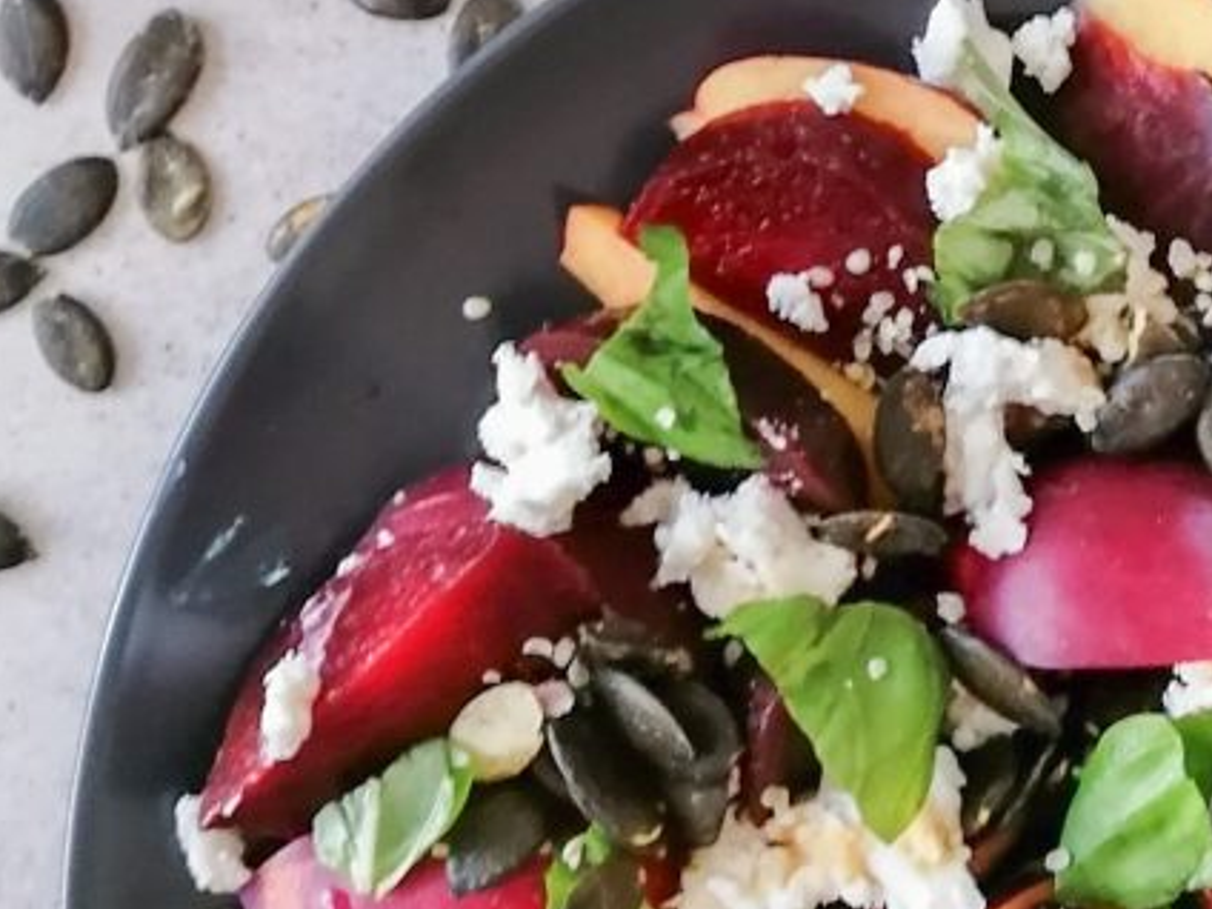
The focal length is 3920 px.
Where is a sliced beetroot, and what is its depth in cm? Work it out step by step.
Location: (421, 641)
Endpoints: (204, 784), (616, 510)
Apparent size = sqrt((616 - 204)**2 + (784 - 510)**2) = 495 px
True size ~ 5.5 cm
Depth = focal length * true size / apparent size = 3920 * 5.5 / 495 = 43.6 cm
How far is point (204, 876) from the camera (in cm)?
44.2
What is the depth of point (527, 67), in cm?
44.0
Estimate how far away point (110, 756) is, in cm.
44.0
